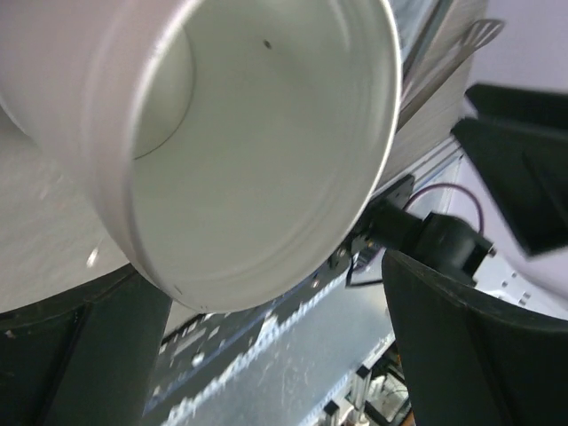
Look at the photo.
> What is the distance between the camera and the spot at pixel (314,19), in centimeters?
I'd estimate 12.6 cm.
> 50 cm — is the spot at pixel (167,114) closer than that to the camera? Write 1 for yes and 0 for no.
1
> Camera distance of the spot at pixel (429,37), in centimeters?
Estimated at 41.7 cm.
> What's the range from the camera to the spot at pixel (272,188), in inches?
Looks like 6.3 in.
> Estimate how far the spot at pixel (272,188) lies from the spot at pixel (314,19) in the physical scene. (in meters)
I'd say 0.070 m.
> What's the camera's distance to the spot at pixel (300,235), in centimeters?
14.5 cm from the camera.
